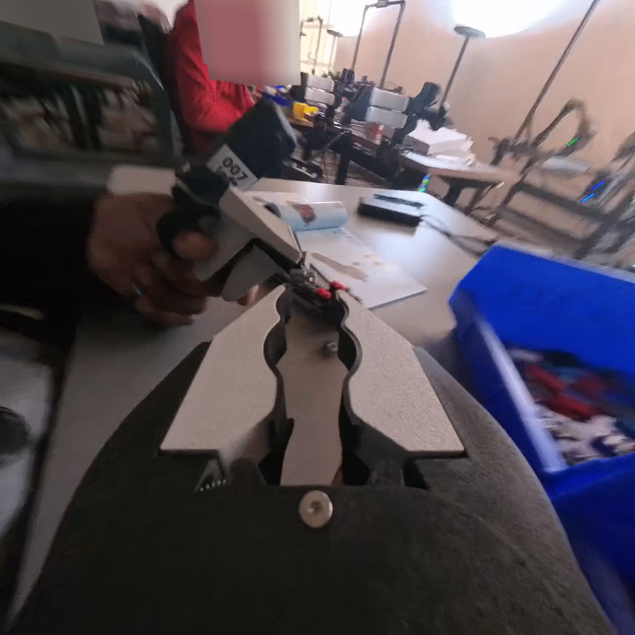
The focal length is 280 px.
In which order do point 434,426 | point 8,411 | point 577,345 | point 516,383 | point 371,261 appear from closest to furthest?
point 434,426 < point 8,411 < point 516,383 < point 577,345 < point 371,261

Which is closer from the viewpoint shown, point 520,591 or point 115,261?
point 520,591

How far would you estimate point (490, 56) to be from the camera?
3.47 m

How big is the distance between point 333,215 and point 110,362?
37.2 cm

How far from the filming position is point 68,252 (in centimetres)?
23.3

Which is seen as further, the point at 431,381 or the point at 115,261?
the point at 115,261

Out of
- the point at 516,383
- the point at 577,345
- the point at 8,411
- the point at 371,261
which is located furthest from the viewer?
the point at 371,261

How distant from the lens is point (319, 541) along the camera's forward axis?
0.05 m

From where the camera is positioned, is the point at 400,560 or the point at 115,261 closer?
the point at 400,560

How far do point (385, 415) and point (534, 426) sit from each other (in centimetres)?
16.3

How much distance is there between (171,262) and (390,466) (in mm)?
198

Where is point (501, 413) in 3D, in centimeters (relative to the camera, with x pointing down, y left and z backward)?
(6.7, -12.9, -19.8)

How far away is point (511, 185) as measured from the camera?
10.652 ft

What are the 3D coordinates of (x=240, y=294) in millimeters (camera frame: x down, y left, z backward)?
(-16, 54, -196)

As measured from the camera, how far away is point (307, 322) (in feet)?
0.95

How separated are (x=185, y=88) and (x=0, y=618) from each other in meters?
1.31

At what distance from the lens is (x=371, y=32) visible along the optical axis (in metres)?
4.00

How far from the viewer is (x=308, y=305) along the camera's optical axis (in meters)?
0.30

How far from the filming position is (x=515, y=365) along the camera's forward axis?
0.971 ft

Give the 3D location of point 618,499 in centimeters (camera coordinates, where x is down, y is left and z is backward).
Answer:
(8.4, -13.9, -13.1)

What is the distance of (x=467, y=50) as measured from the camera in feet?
12.14

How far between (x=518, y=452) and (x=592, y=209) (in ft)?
10.53

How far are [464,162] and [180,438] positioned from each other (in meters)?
1.82
